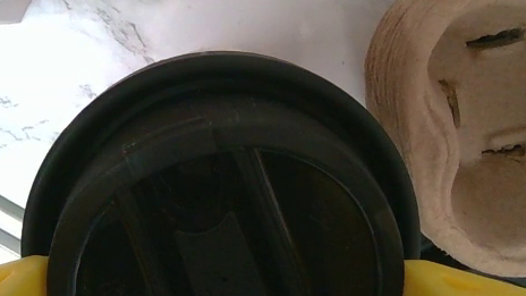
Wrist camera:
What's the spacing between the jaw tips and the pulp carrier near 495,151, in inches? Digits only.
5.6

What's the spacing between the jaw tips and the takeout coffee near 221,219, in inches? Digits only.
0.6

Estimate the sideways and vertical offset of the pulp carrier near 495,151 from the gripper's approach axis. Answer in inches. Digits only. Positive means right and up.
[4.3, -0.9]

